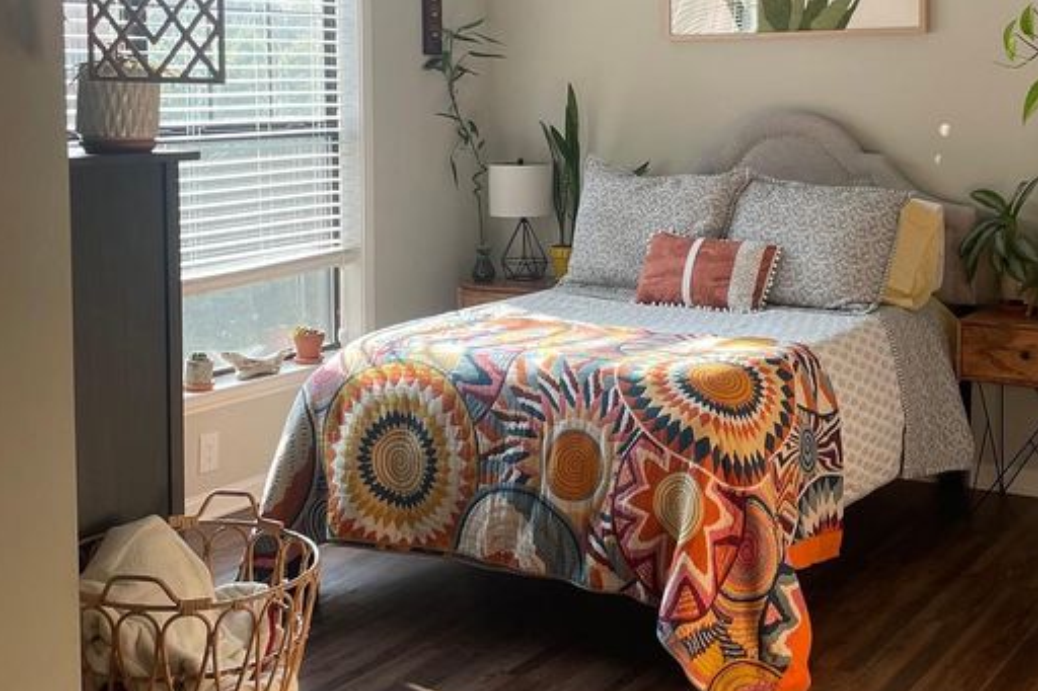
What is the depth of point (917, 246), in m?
5.07
